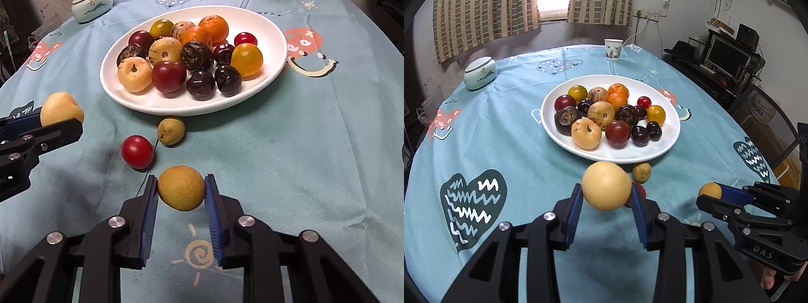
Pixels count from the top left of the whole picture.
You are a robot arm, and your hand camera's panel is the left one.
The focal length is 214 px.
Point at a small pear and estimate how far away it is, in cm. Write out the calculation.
Pixel: (171, 131)
Edge pixels: (157, 132), (185, 132)
Size in pixels = 185 - 157 = 28 px
Real size ≈ 2.7 cm
Depth = focal length · real size / size in pixels = 214 · 2.7 / 28 = 20.6 cm
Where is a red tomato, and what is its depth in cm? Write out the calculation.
Pixel: (137, 151)
Edge pixels: (123, 140), (152, 163)
Size in pixels = √((152 - 123)² + (163 - 140)²) = 37 px
Real size ≈ 3.4 cm
Depth = focal length · real size / size in pixels = 214 · 3.4 / 37 = 19.7 cm
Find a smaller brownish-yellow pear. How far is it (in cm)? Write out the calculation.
Pixel: (181, 187)
Edge pixels: (181, 165), (181, 211)
Size in pixels = 211 - 165 = 46 px
Real size ≈ 2.5 cm
Depth = focal length · real size / size in pixels = 214 · 2.5 / 46 = 11.6 cm
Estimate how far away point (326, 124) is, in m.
0.184
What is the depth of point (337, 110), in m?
0.190
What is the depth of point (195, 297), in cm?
12.0
